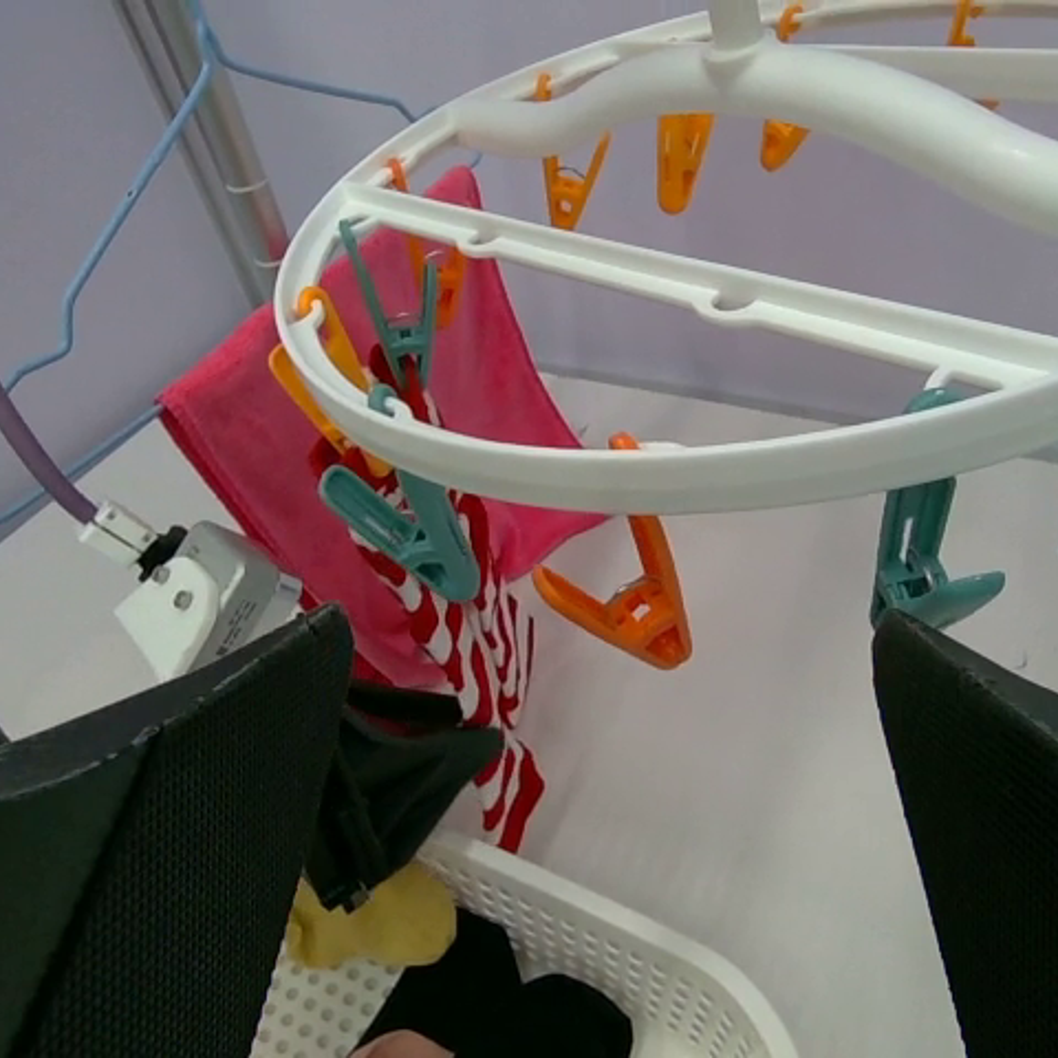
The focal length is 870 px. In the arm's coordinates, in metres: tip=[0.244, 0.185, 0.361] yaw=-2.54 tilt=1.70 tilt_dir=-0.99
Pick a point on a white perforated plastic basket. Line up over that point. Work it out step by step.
White perforated plastic basket: pixel (576, 926)
Where the gripper would land: below the image
Error right in the image ≈ -0.057 m
Error up in the image ≈ 0.066 m
Image right, in the arm's axes = (cos(yaw), sin(yaw)) = (cos(-2.54), sin(-2.54)) = (-0.824, -0.566)
Image up, in the arm's axes = (-sin(yaw), cos(yaw)) = (0.566, -0.824)
Move = error right * image right + error up * image up = -0.057 * (-0.824, -0.566) + 0.066 * (0.566, -0.824) = (0.084, -0.022) m
Goal = tip + move = (0.244, 0.185) + (0.084, -0.022) = (0.328, 0.163) m
Distance to move = sqrt(0.084^2 + (-0.022)^2) = 0.087 m
Lined up to begin with (within 0.02 m)? 0.087 >= 0.02, so no
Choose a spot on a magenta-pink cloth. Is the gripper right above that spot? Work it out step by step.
Magenta-pink cloth: pixel (247, 422)
Where the gripper would land: below the image
Error right in the image ≈ -0.199 m
Error up in the image ≈ 0.246 m
Image right, in the arm's axes = (cos(yaw), sin(yaw)) = (cos(-2.54), sin(-2.54)) = (-0.824, -0.566)
Image up, in the arm's axes = (-sin(yaw), cos(yaw)) = (0.566, -0.824)
Move = error right * image right + error up * image up = -0.199 * (-0.824, -0.566) + 0.246 * (0.566, -0.824) = (0.303, -0.090) m
Goal = tip + move = (0.244, 0.185) + (0.303, -0.090) = (0.547, 0.095) m
Distance to move = sqrt(0.303^2 + (-0.090)^2) = 0.316 m
Lined up (within 0.02 m)? 0.316 >= 0.02, so no
